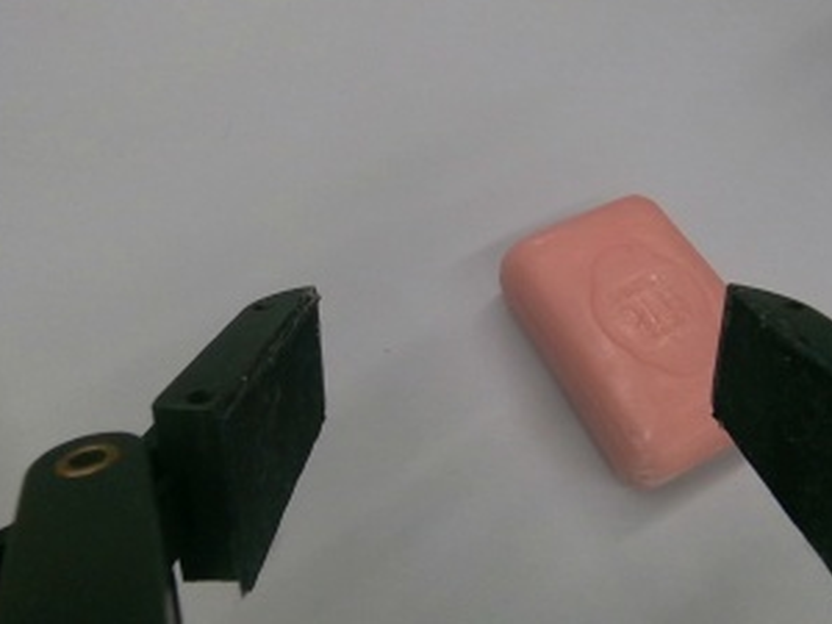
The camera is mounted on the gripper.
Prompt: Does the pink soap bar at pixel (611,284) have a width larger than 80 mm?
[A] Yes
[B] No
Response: [B]

